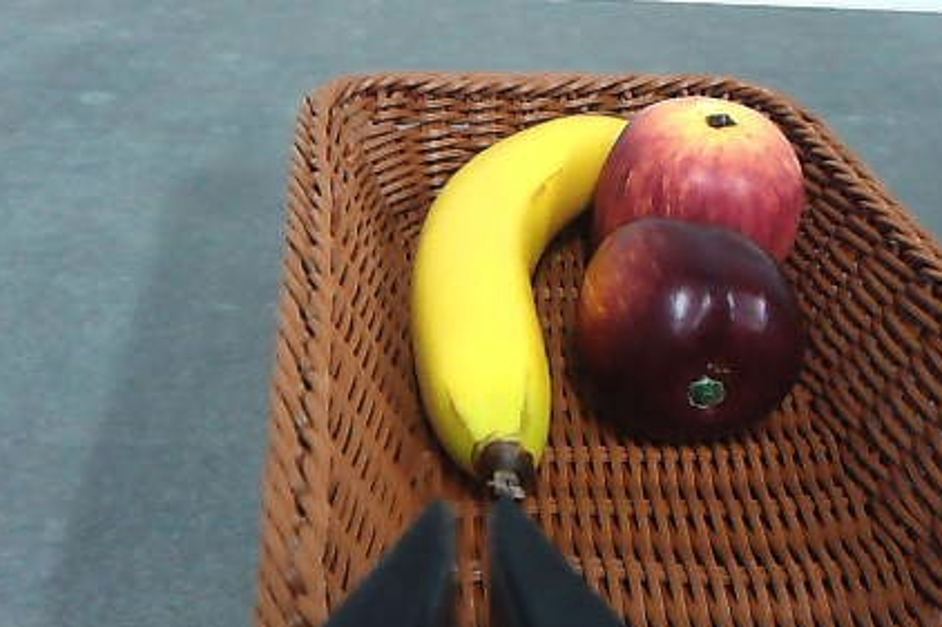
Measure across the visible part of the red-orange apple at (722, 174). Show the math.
True span ≈ 6.6 cm
Edge pixels: (605, 161), (804, 184)
Apparent span = √((804 − 605)² + (184 − 161)²) = 200 px
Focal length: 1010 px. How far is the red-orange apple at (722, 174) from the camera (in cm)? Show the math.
Depth = focal length × true span / apparent span = 1010 × 6.6 / 200 = 33.3 cm
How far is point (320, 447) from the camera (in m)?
0.214
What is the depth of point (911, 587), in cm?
26.0
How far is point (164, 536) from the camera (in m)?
0.270
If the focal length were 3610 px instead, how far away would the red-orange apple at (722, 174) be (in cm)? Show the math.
Depth = focal length × true span / apparent span = 3610 × 6.6 / 200 = 119.1 cm
